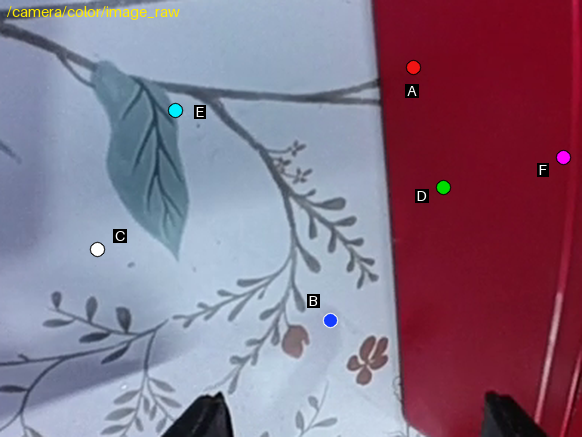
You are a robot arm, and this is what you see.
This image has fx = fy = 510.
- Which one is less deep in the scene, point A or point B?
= point A
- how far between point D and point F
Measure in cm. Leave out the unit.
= 3.3
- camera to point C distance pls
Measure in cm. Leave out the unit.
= 9.3
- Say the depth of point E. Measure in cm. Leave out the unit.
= 9.3
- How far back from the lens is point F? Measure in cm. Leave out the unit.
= 8.2
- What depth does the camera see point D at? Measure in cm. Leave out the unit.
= 11.1
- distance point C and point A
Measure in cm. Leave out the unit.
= 7.7
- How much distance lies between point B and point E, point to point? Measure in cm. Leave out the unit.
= 7.0
